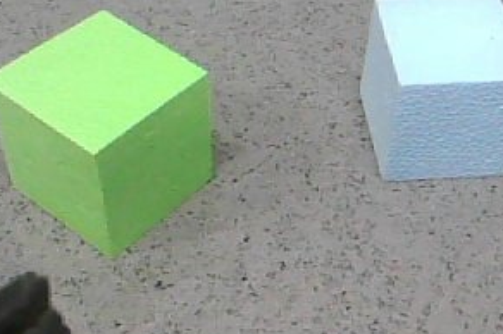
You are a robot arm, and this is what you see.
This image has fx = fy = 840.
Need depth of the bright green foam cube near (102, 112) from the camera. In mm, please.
Approximately 311mm.
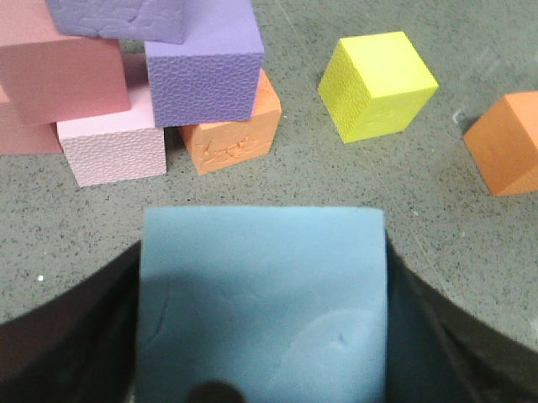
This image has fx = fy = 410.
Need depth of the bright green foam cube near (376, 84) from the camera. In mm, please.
Approximately 308mm.
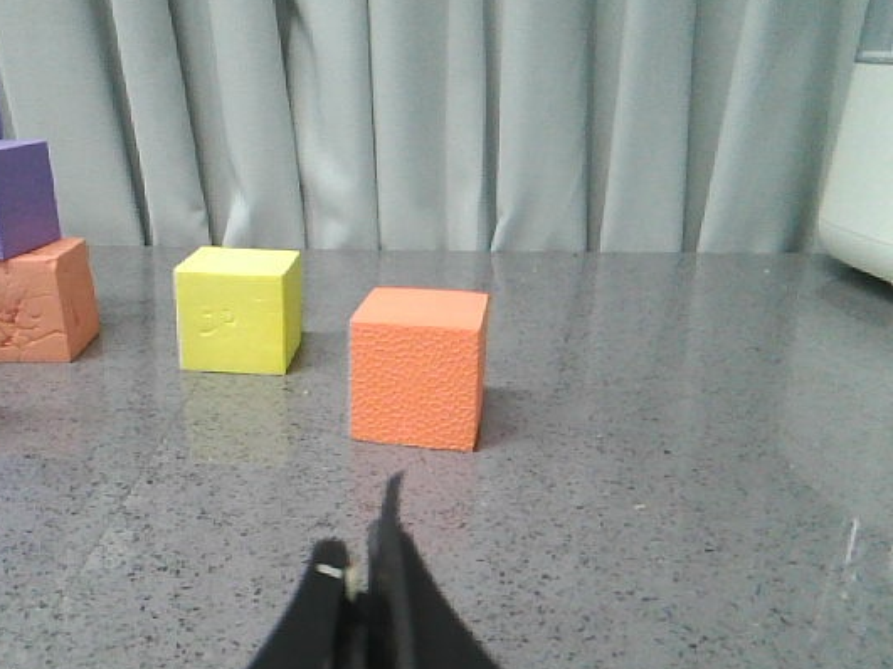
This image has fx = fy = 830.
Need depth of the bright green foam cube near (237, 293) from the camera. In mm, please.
Approximately 460mm.
